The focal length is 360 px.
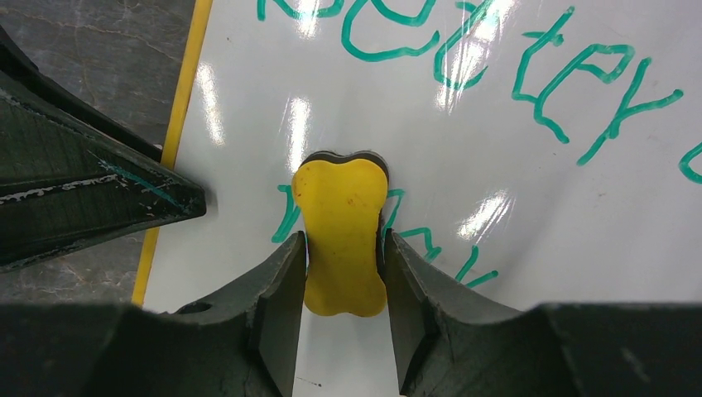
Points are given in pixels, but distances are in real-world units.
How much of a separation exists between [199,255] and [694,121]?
0.22 m

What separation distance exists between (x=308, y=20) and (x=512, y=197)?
110 mm

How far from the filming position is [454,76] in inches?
5.52

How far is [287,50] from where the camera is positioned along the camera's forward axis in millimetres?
139

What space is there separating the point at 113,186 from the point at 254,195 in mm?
53

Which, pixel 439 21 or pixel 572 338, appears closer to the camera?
pixel 572 338

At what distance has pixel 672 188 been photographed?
147mm

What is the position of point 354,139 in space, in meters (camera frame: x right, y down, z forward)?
(0.002, -0.025, 0.149)

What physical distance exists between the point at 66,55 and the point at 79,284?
18.1 cm

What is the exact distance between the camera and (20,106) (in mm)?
111

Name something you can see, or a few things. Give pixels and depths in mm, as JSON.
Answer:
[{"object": "yellow eraser", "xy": [341, 215], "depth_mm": 144}]

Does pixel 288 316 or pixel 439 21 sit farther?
pixel 439 21

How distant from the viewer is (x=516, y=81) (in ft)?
0.46

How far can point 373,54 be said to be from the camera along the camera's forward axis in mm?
138

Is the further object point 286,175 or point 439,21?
point 286,175

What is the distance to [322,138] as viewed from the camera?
0.491 ft

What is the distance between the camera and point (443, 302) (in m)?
0.08

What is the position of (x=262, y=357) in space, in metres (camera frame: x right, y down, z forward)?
(-0.017, 0.031, 0.070)
